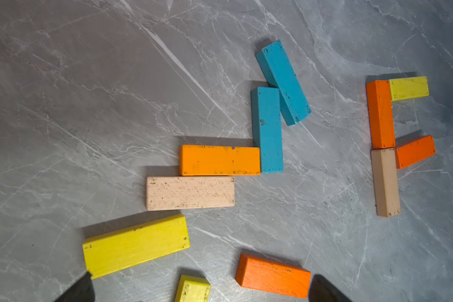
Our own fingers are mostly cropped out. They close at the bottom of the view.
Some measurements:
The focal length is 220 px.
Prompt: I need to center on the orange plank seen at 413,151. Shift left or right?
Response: right

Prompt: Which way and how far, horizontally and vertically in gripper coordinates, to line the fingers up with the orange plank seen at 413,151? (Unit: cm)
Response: 30.8 right / 4.5 down

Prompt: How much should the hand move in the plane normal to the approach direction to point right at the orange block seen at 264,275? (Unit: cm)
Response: 6.4 right / 11.8 down

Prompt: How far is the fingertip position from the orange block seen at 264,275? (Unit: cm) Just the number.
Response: 16.5

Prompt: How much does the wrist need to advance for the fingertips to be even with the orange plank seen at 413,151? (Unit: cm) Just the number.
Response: 23.4

